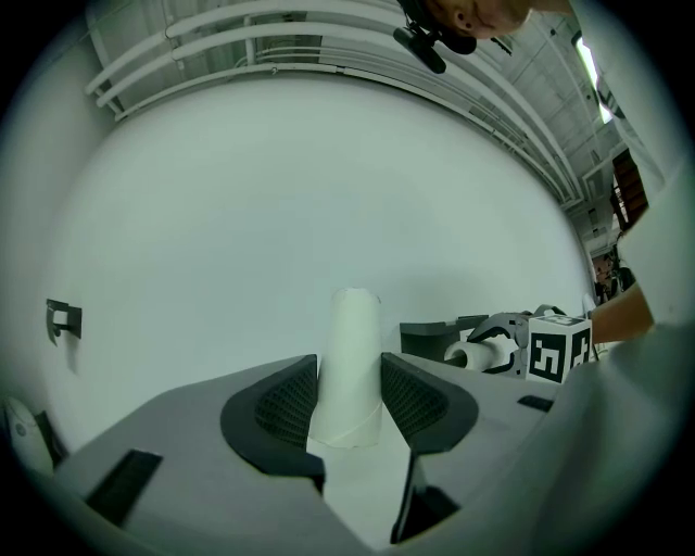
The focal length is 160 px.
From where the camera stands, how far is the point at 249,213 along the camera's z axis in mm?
324

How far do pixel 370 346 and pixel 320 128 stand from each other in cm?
66.6

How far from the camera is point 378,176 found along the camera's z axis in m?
0.427

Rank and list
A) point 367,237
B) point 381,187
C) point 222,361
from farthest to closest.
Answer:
point 381,187 > point 367,237 > point 222,361

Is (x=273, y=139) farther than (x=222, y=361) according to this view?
Yes

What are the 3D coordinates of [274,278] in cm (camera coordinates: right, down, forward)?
(-14.2, 0.7, 29.9)

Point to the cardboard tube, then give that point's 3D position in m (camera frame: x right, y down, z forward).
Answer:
[354, 346], at (0.005, 0.051, 0.110)

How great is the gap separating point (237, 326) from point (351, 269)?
0.247 m

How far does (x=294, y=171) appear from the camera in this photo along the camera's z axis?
1.241ft

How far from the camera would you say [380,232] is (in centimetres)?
37.2

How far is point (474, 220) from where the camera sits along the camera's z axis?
0.474 m

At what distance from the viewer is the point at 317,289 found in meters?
0.309

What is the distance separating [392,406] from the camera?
0.092m

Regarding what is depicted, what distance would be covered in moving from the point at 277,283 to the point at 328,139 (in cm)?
48.4

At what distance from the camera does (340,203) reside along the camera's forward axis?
373 millimetres

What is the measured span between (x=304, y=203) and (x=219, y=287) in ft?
0.839

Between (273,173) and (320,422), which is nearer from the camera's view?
(320,422)

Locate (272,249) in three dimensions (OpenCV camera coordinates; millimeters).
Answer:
(-154, -52, 313)
